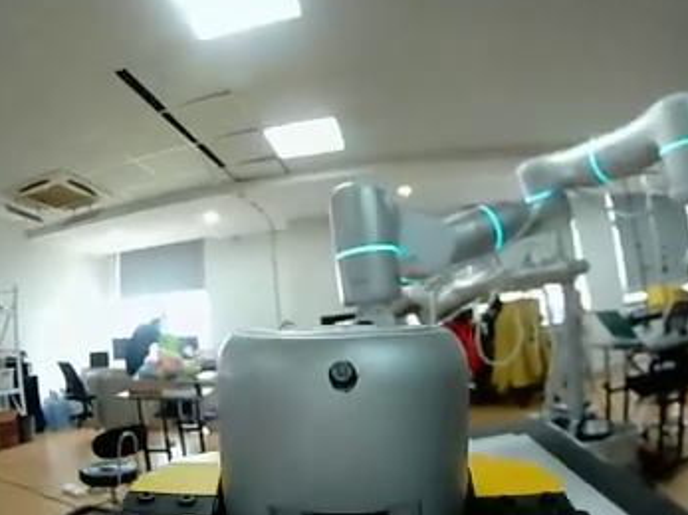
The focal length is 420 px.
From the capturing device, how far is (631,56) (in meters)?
2.25

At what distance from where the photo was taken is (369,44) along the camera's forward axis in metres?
2.32

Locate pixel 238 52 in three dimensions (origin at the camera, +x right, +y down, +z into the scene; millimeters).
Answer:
(-629, -1228, 2242)

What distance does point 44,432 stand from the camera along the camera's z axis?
12.043 ft

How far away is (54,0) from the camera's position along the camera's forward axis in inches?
55.42

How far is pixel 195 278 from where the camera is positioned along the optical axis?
525.1cm

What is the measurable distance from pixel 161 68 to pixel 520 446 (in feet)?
8.59

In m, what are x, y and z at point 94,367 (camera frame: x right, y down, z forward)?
(-3.517, 1.502, 5.003)

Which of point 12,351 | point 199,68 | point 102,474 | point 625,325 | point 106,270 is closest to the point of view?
point 102,474

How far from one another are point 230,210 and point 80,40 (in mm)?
3097

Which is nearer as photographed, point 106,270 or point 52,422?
point 52,422

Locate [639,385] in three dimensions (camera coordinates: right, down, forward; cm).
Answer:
(180.6, 76.6, 201.9)

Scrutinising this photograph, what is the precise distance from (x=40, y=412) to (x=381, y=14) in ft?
17.36

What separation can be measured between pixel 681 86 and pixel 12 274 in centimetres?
735.4

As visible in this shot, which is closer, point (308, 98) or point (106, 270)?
point (308, 98)

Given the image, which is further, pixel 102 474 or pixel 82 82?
pixel 82 82

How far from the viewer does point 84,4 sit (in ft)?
4.99

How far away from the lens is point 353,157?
4.06 metres

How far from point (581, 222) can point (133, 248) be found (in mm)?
5987

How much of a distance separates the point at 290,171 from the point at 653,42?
3457 millimetres

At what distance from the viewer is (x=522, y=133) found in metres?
3.65

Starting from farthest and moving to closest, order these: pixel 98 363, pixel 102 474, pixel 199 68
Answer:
pixel 98 363 > pixel 199 68 > pixel 102 474

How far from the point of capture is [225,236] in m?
5.33
